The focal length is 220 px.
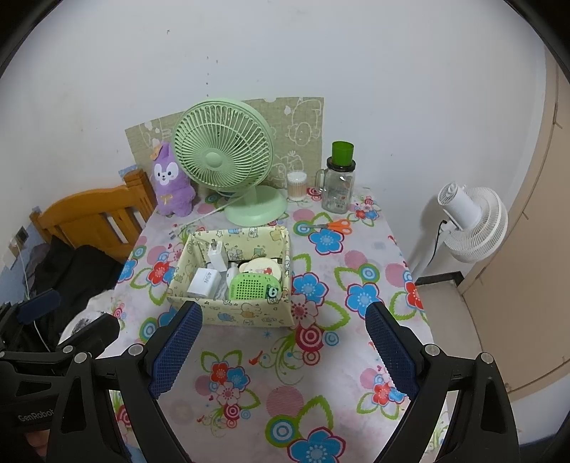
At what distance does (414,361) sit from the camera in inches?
2.45

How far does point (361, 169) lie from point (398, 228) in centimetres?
34.0

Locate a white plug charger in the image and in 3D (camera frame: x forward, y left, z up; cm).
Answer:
[217,255], at (38.7, 11.9, -2.1)

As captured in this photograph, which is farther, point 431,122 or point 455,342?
point 455,342

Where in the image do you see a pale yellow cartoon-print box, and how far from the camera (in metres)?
[228, 310], 0.313 metres

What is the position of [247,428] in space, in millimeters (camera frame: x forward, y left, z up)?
(245, 55, -285)

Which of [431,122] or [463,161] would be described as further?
[463,161]

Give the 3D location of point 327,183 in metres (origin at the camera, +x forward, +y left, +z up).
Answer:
(0.528, -0.110, 0.152)

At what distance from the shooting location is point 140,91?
407 millimetres

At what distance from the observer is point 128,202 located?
2.050 ft

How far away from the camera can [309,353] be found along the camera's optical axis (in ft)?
1.09

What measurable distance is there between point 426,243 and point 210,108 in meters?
1.02

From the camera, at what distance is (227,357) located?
332mm

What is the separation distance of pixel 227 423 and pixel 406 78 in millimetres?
875

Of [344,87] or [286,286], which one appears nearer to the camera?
[286,286]

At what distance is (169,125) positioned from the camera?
503mm

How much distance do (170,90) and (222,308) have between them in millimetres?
567

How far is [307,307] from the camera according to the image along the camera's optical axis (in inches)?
15.52

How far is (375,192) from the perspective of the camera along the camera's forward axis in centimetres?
69.5

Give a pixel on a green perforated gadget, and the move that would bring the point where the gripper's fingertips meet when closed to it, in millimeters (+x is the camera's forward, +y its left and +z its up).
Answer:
(255, 287), offset (244, 50, -39)
